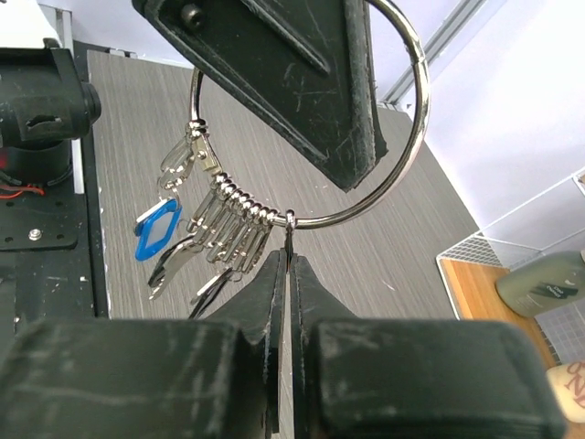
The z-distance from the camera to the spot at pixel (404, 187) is 69.5 centimetres.
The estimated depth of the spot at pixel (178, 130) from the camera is 51.3 centimetres.
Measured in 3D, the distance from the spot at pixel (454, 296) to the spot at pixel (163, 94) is 55.4 centimetres.
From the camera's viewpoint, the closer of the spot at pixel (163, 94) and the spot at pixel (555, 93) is the spot at pixel (163, 94).
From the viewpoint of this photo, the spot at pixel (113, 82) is 50.7 centimetres away.
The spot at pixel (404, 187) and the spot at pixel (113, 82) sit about 52.6 centimetres from each other.
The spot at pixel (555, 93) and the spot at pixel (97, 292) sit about 79.3 centimetres from each other.
